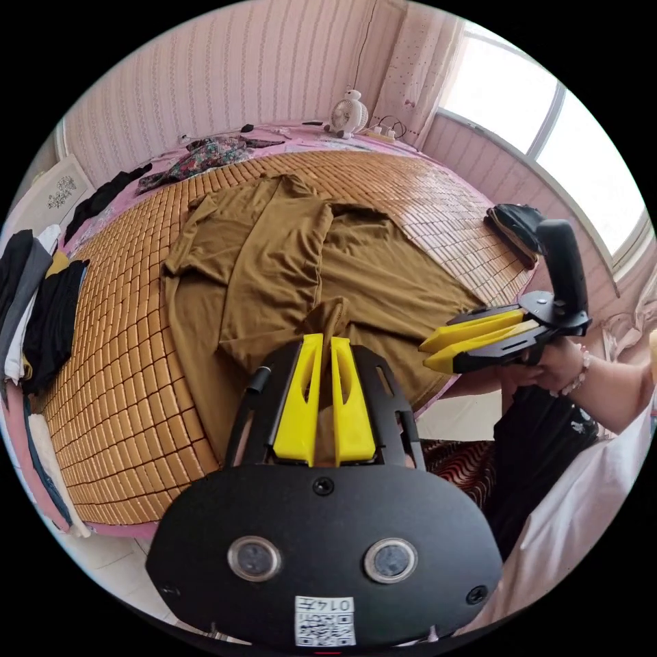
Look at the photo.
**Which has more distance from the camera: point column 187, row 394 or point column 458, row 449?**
point column 458, row 449

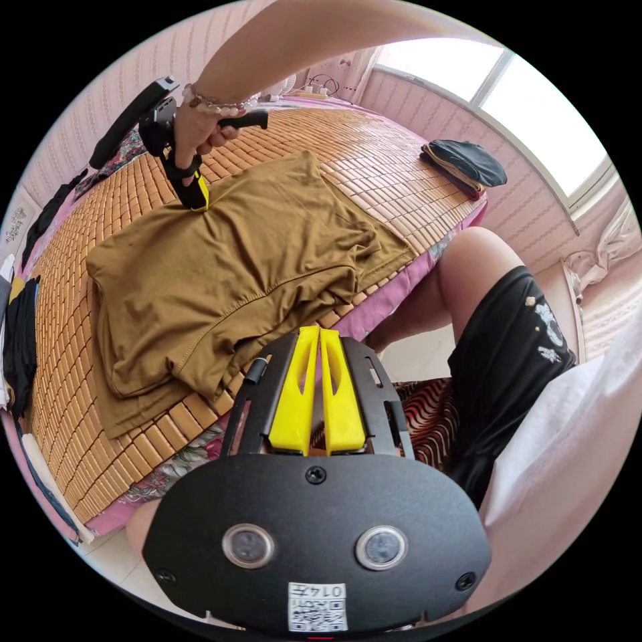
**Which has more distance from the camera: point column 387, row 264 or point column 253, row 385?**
point column 387, row 264

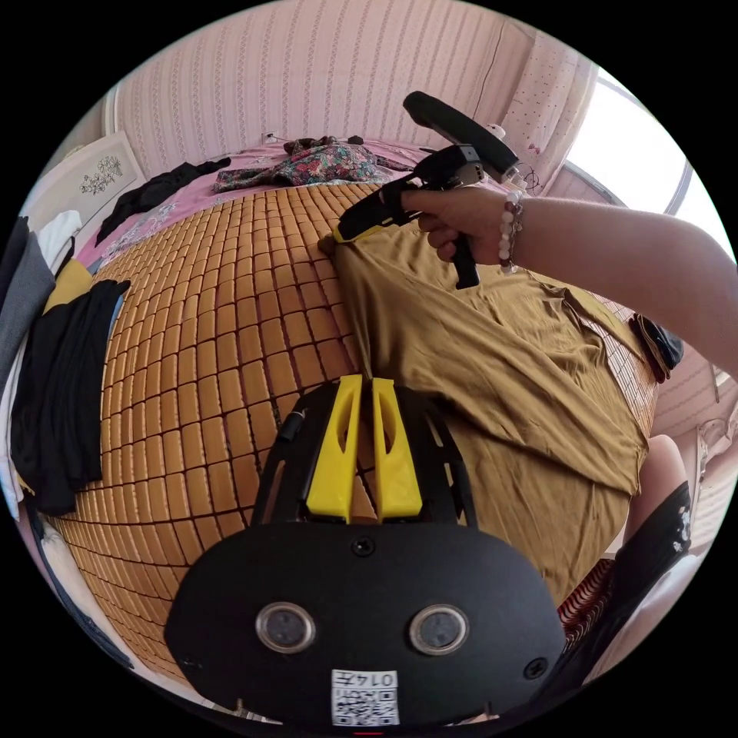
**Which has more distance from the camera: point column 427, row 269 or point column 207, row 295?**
point column 427, row 269

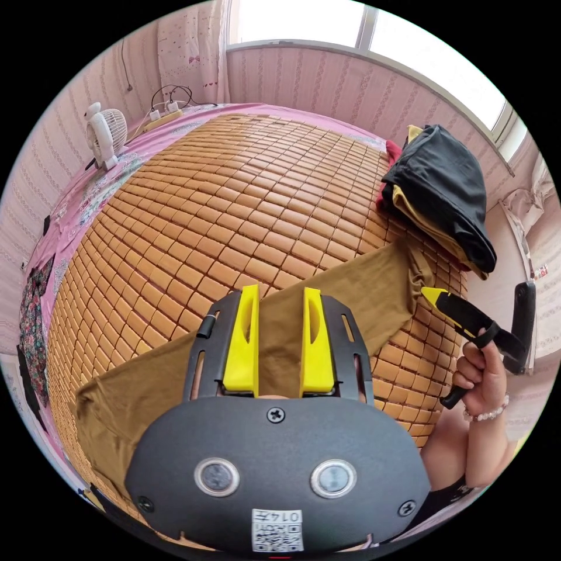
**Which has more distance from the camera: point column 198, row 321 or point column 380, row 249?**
point column 380, row 249

